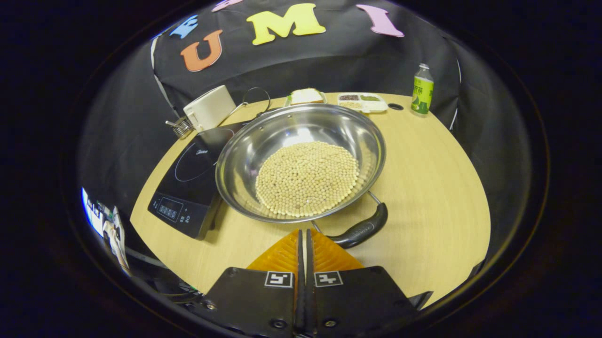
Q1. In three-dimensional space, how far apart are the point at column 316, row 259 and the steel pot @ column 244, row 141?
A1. 286 mm

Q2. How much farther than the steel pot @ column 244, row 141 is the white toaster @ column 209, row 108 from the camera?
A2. 150 mm

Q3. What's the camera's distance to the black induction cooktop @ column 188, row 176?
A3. 268 mm

